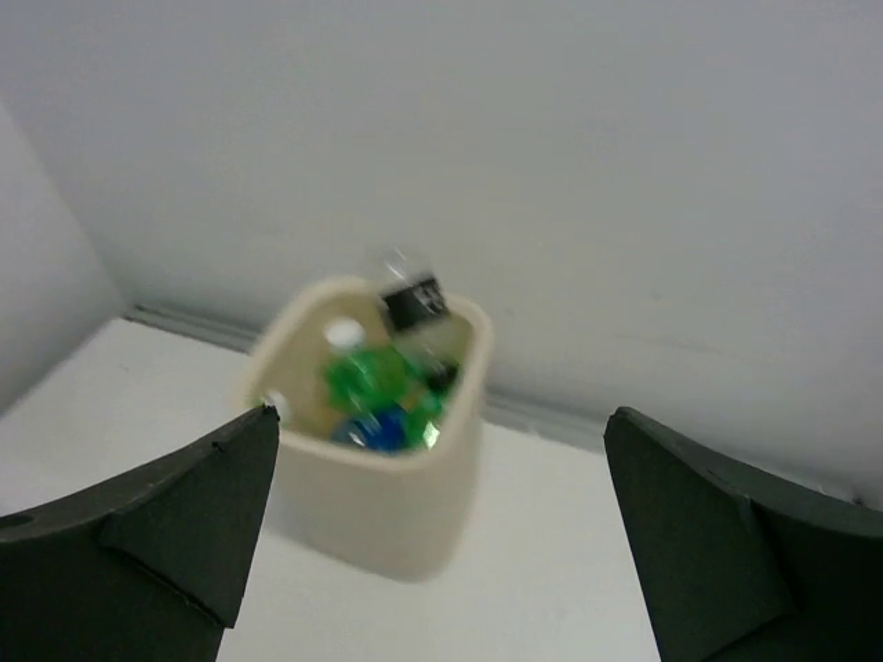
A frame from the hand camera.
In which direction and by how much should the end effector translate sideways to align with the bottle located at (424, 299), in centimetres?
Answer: left by 1.9 centimetres
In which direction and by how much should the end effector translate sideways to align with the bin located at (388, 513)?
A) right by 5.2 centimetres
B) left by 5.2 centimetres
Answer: B
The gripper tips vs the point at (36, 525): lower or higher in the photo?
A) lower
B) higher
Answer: B
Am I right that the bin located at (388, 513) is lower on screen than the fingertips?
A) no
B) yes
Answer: B
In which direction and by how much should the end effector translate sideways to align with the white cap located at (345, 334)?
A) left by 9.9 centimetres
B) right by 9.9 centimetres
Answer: A
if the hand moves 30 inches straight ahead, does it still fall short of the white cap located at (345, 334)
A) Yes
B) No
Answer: B
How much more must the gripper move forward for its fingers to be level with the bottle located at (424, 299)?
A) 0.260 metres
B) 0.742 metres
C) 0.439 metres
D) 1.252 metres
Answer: A
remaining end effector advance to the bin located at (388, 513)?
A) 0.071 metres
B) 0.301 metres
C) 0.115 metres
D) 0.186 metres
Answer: C
